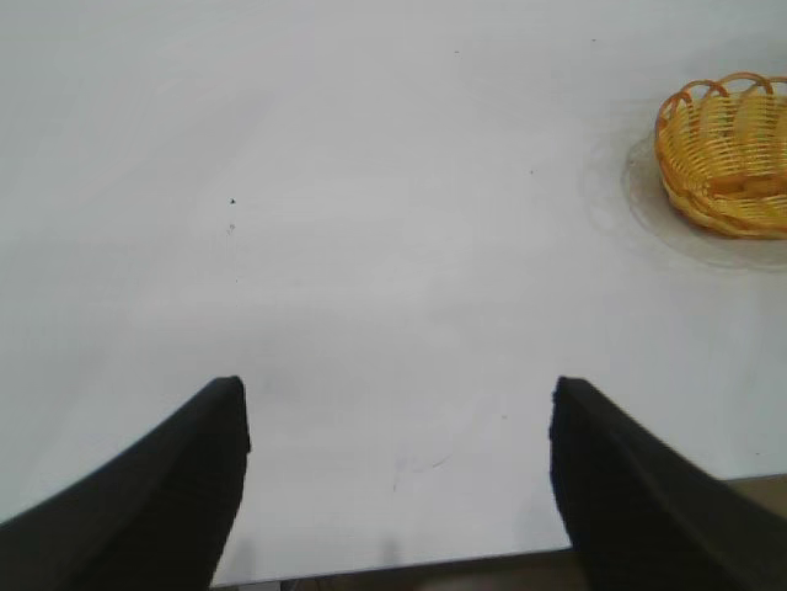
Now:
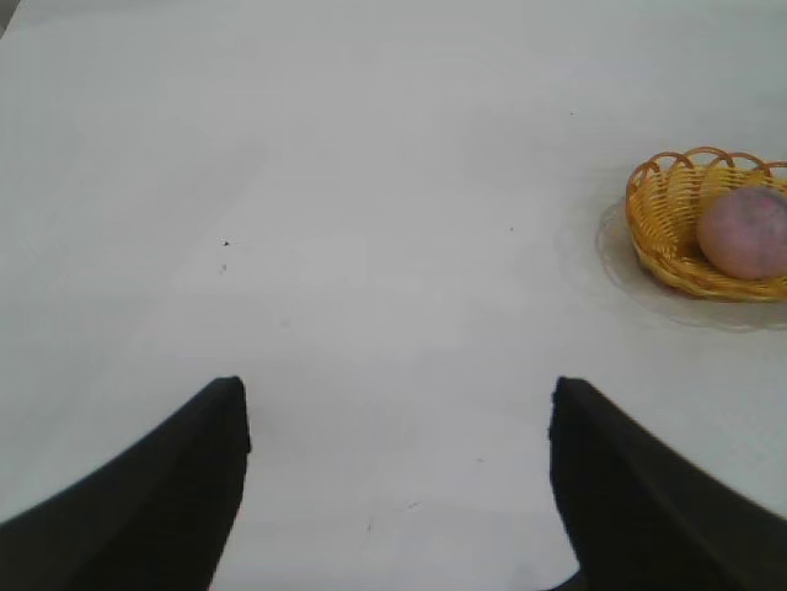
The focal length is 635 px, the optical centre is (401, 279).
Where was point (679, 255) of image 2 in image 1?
[712, 192]
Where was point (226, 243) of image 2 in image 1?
[233, 201]
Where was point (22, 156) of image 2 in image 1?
[16, 117]
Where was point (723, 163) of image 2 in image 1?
[761, 89]
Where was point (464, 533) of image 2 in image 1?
[488, 492]
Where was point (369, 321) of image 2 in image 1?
[383, 277]
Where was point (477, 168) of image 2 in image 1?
[493, 106]
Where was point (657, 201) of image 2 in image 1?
[688, 134]
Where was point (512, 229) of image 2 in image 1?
[531, 172]
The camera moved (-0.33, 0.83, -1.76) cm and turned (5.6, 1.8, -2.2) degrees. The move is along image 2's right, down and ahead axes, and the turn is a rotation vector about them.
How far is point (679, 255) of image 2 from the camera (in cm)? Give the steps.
Match in image 1: (712, 192)
Lens distortion: small
Without the rotation = (712, 192) rotated by (-5.6, -1.8, 2.2) degrees = (687, 267)
Shift in y = 267 - 255 = 12 px
Pixels from centre = 267 - 279 = -12 px
Depth = (focal length * move down - pixels from centre * move ahead) / shift = (635 * 0.83 - (-12) * (-1.76)) / 12 = (527.05 - 21.12) / 12 = 505.93 / 12 = 42.2 cm
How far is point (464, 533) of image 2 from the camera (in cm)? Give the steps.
Match in image 1: (488, 492)
Lens distortion: small
Without the rotation = (488, 492) rotated by (-5.6, -1.8, 2.2) degrees = (461, 566)
Shift in y = 566 - 533 = 33 px
Pixels from centre = 566 - 279 = 287 px
Depth = (focal length * move down - pixels from centre * move ahead) / shift = (635 * 0.83 - 287 * (-1.76)) / 33 = (527.05 - (-505.12)) / 33 = 1032.17 / 33 = 31.3 cm
